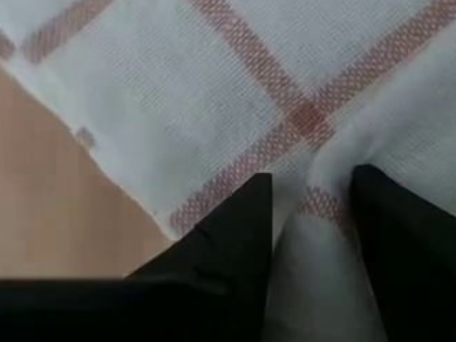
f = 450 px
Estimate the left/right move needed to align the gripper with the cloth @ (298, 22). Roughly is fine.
left 6 millimeters

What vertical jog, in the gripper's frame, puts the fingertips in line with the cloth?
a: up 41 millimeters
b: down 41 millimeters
a

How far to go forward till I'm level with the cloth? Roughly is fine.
10 millimeters

